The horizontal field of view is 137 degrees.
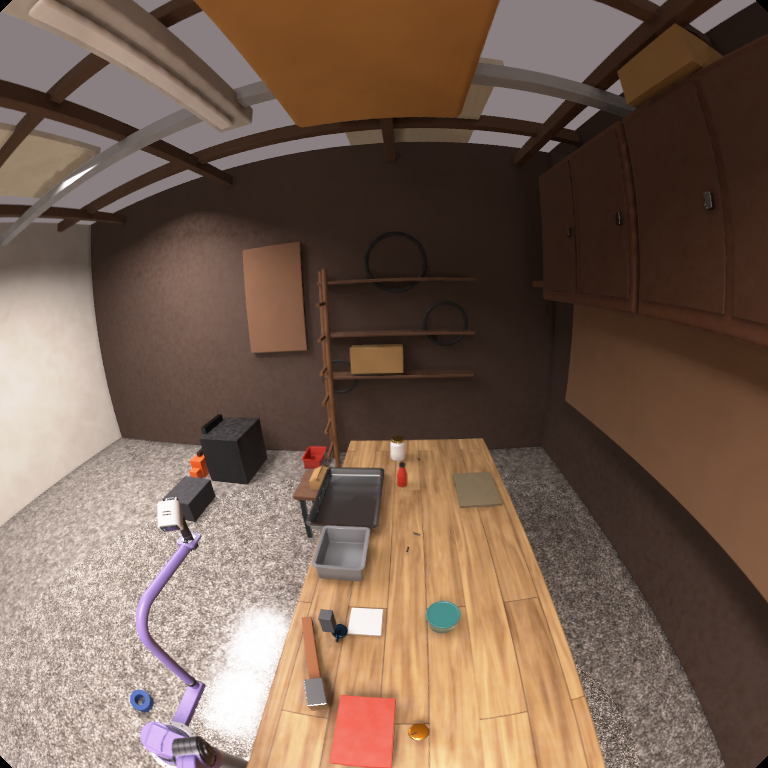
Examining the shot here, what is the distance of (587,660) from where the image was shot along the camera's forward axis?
1124 millimetres

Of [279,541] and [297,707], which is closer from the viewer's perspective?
[297,707]

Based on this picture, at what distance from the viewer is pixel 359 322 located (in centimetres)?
340.6

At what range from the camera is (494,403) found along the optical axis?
11.756 feet

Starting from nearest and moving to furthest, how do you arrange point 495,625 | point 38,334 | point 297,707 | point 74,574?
point 297,707 < point 495,625 < point 74,574 < point 38,334

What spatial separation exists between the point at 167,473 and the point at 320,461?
6.642 feet

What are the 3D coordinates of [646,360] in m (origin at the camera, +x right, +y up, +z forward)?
(1.576, 0.141, 1.481)

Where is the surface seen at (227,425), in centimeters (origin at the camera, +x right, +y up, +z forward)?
(-180.6, -47.9, 339.8)

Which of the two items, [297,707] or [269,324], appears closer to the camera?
[297,707]

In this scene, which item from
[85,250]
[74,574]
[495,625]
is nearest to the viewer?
[495,625]

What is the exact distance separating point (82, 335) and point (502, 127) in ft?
19.488

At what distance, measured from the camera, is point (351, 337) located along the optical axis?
11.351 feet

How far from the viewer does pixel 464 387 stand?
3549 millimetres

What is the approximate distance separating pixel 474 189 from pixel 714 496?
3336mm

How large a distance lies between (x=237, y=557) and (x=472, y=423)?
285.3 cm

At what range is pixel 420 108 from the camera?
125.3 centimetres

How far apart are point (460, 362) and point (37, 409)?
18.279ft

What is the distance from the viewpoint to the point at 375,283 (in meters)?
3.171

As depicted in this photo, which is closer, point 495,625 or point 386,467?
point 495,625

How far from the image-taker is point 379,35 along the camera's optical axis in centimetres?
67.1

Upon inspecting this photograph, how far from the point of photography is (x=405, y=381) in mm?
3571

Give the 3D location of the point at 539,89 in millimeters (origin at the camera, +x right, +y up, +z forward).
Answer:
(939, 1778, 1196)

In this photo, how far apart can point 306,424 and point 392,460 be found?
2085 mm
